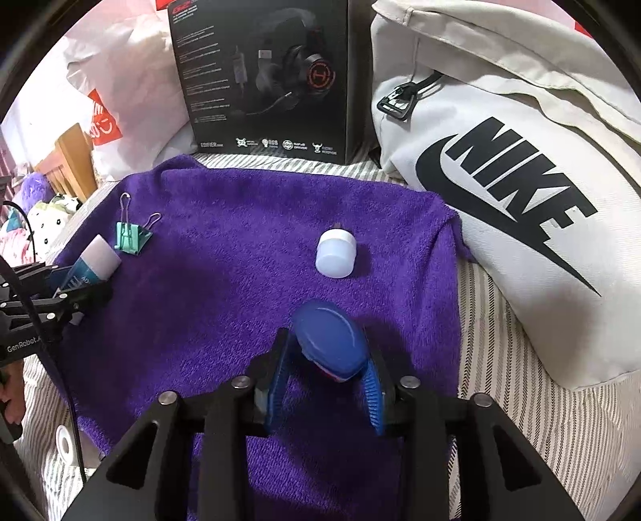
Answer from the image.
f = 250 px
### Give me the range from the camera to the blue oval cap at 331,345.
~9.2 cm

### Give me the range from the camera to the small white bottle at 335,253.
~13.8 cm

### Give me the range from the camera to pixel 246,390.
~7.0 cm

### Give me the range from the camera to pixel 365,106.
~20.7 cm

